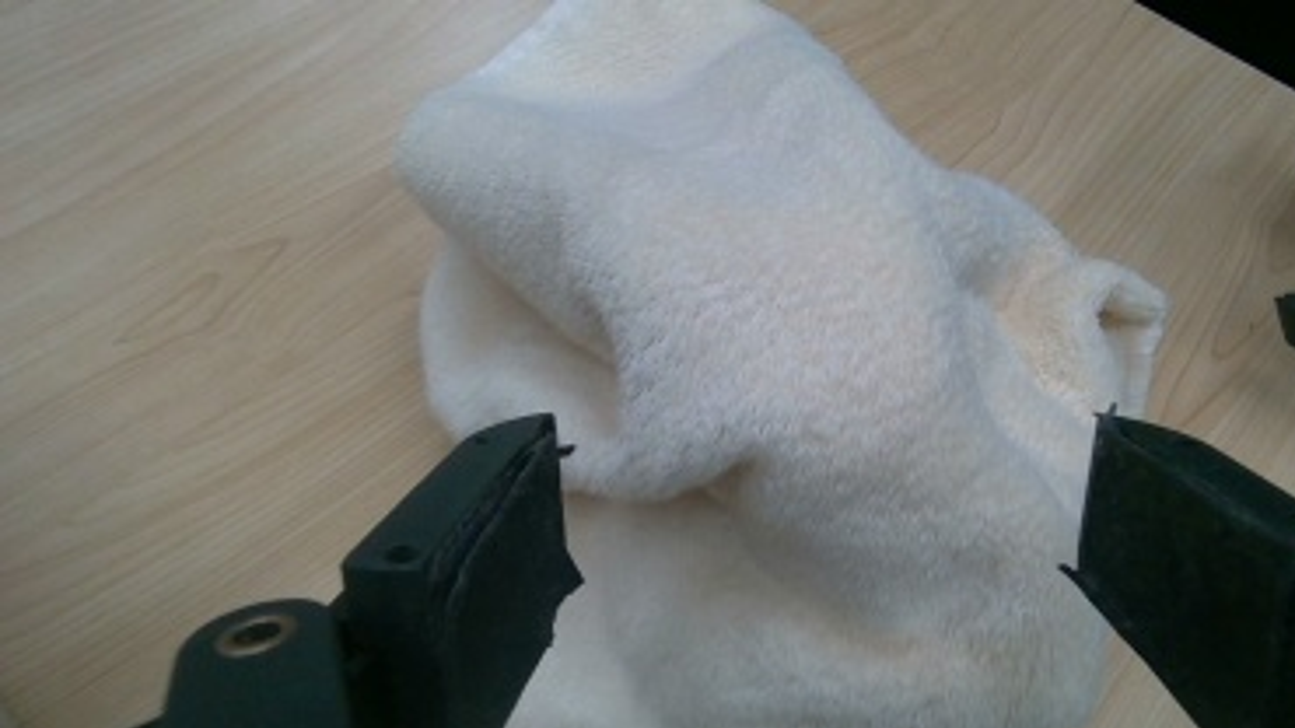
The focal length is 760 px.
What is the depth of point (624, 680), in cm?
17.2
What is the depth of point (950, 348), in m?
0.131
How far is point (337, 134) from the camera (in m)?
0.294
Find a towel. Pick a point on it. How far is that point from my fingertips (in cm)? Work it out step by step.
Where the fingertips would meet: pixel (807, 470), depth ≈ 11.4 cm
Towel: pixel (820, 344), depth ≈ 12.8 cm
Forward = object depth − fingertip depth = 12.8 − 11.4 = 1.4 cm
Right of the fingertips ≈ 0.4 cm
Down from the fingertips ≈ -2.0 cm
Distance = √(forward² + right² + down²) = √(1.4² + 0.4² + (-2.0)²) = 2.5 cm
